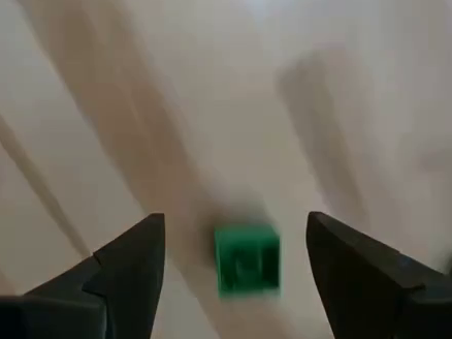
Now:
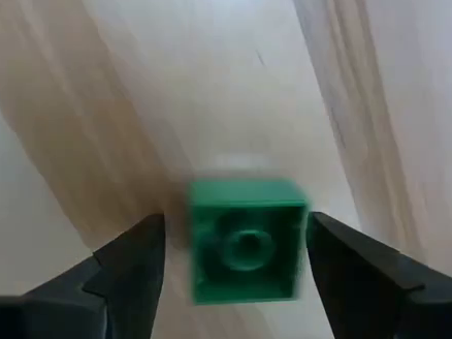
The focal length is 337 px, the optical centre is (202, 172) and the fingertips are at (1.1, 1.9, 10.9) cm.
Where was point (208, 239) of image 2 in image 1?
[228, 262]
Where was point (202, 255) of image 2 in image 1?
[222, 270]
